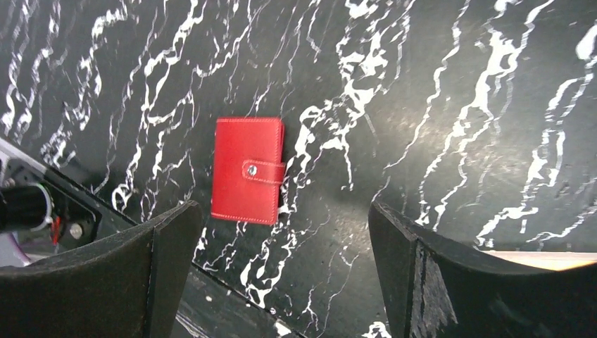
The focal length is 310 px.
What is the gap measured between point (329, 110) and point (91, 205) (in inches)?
13.61

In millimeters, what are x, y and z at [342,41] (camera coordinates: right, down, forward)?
(42, -126, 294)

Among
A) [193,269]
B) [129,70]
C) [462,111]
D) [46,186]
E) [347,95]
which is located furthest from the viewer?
[46,186]

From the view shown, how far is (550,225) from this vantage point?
24.1cm

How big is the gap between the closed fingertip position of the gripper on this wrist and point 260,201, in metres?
0.16

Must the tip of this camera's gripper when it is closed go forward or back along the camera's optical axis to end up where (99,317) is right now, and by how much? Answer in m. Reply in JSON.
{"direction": "back", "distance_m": 0.077}

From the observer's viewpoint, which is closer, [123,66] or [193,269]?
[193,269]

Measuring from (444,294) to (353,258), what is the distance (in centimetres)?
22.7

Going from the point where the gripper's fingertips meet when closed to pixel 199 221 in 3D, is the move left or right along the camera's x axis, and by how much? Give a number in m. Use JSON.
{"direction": "left", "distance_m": 0.041}

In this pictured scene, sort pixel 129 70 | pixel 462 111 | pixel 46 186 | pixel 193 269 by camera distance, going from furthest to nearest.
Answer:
pixel 46 186
pixel 129 70
pixel 193 269
pixel 462 111

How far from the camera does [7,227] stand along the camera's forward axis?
0.37 m

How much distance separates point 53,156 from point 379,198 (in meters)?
0.45

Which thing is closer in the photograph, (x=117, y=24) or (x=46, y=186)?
(x=117, y=24)

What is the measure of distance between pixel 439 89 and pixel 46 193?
0.50 metres

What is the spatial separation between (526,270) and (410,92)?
232 mm

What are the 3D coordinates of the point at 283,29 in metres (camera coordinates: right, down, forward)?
(-0.016, -0.147, 0.313)

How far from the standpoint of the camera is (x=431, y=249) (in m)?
0.08

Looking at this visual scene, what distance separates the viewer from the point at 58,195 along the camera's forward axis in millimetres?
419

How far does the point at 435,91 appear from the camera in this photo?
26.7cm

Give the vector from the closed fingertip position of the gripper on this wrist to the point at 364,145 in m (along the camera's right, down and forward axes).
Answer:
(0.069, -0.043, 0.139)

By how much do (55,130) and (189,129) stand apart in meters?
0.23

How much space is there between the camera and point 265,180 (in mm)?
297

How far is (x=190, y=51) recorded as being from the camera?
35.2 cm

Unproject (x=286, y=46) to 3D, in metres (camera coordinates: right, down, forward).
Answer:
(-0.012, -0.129, 0.312)

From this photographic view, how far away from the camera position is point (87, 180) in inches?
16.11

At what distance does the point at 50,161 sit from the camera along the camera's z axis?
1.423ft

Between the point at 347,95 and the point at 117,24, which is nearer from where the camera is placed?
the point at 347,95
